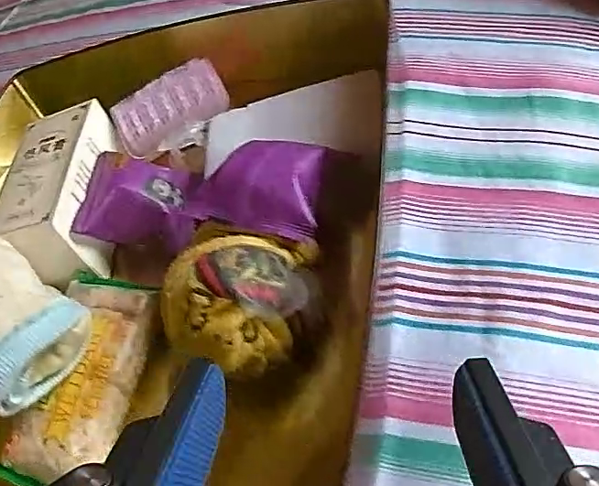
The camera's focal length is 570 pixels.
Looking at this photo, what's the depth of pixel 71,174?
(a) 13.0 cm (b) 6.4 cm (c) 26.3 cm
c
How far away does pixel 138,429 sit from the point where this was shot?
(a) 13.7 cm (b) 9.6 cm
b
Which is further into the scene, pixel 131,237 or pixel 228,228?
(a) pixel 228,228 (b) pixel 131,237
b
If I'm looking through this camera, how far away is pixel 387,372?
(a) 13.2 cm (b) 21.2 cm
b
